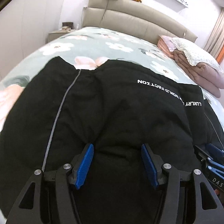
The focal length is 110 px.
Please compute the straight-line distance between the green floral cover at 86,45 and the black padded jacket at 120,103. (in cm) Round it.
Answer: The actual distance between the green floral cover at 86,45 and the black padded jacket at 120,103 is close to 56 cm.
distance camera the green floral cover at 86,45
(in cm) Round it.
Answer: The distance from the camera to the green floral cover at 86,45 is 52 cm.
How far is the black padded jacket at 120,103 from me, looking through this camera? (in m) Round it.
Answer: Measured from the camera, the black padded jacket at 120,103 is 0.13 m away.
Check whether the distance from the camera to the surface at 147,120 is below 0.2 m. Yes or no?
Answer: yes
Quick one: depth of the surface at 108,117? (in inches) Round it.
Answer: From the lens, the surface at 108,117 is about 5 in away.
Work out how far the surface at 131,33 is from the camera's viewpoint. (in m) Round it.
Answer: The distance from the camera to the surface at 131,33 is 1.26 m.
